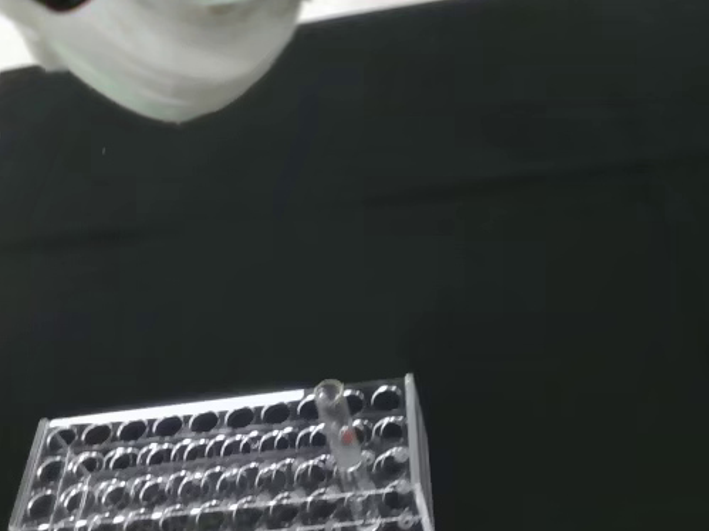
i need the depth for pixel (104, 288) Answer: 29.7 in.
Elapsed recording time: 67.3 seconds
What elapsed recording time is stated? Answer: 67.3 seconds
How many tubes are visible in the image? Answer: One
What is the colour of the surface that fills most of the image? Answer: The surface is black.
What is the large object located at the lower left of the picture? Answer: It is a transparent rack with rows of round holes.
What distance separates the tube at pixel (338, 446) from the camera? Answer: 19.2 in.
